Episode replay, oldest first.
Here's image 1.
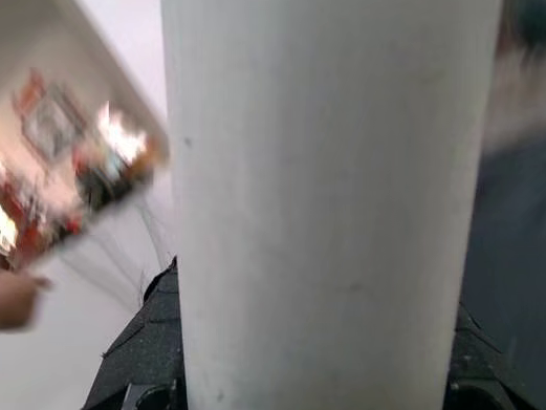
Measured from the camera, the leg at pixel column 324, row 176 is 0.050 m away.
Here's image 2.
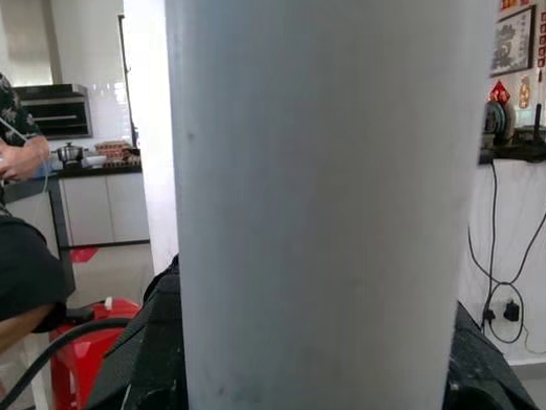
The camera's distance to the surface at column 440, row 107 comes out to 0.051 m.
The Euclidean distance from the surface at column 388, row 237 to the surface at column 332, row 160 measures 0.012 m.
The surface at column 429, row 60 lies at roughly 0.049 m from the camera.
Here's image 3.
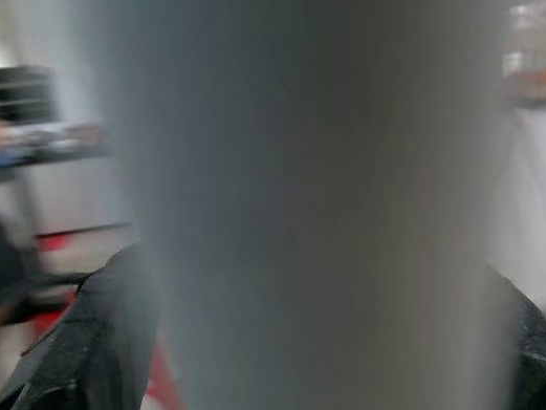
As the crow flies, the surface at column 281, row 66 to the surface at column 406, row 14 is 0.012 m.
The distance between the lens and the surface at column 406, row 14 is 0.041 m.
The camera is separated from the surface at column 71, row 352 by 0.059 m.
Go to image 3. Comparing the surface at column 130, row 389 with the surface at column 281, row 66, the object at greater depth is the surface at column 130, row 389.
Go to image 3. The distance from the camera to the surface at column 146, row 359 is 0.075 m.
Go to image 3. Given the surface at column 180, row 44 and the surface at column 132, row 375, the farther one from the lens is the surface at column 132, row 375.
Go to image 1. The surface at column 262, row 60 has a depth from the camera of 0.047 m.
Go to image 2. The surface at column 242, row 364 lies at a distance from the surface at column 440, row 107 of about 0.039 m.
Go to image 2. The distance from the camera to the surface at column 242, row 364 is 0.054 m.
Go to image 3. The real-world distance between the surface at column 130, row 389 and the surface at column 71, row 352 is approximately 0.016 m.
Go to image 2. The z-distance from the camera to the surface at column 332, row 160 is 0.050 m.
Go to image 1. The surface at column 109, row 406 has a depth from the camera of 0.058 m.
